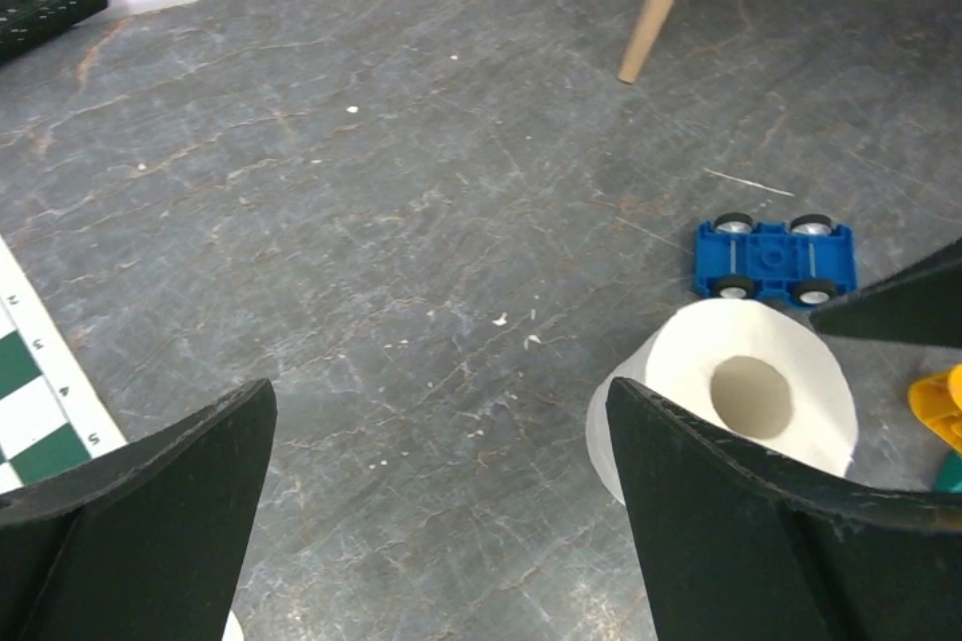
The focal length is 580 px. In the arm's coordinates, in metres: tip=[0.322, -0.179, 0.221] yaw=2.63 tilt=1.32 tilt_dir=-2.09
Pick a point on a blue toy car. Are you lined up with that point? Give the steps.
Blue toy car: at (763, 261)
Spot straight below the gripper: (423, 506)
Gap right in the image ≈ 0.223 m
Gap up in the image ≈ 0.154 m
Image right, in the arm's axes = (cos(yaw), sin(yaw)) = (cos(2.63), sin(2.63)) = (-0.872, 0.490)
Image up, in the arm's axes = (-sin(yaw), cos(yaw)) = (-0.490, -0.872)
Move = gap right · image right + gap up · image up = 0.223 · (-0.872, 0.490) + 0.154 · (-0.490, -0.872) = (-0.270, -0.025) m
New position = tip + move = (0.322, -0.179) + (-0.270, -0.025) = (0.052, -0.204) m
Distance to move = √((-0.270)² + (-0.025)²) = 0.271 m
Lined up (within 0.02 m)? 0.271 ≥ 0.02, so no
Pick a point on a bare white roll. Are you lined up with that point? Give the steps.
Bare white roll: at (732, 359)
Spot straight below the gripper: (423, 506)
Gap right in the image ≈ 0.145 m
Gap up in the image ≈ 0.054 m
Image right, in the arm's axes = (cos(yaw), sin(yaw)) = (cos(2.63), sin(2.63)) = (-0.872, 0.490)
Image up, in the arm's axes = (-sin(yaw), cos(yaw)) = (-0.490, -0.872)
Move = gap right · image right + gap up · image up = 0.145 · (-0.872, 0.490) + 0.054 · (-0.490, -0.872) = (-0.153, 0.024) m
New position = tip + move = (0.322, -0.179) + (-0.153, 0.024) = (0.169, -0.155) m
Distance to move = √((-0.153)² + 0.024²) = 0.155 m
Lined up (within 0.02 m)? 0.155 ≥ 0.02, so no
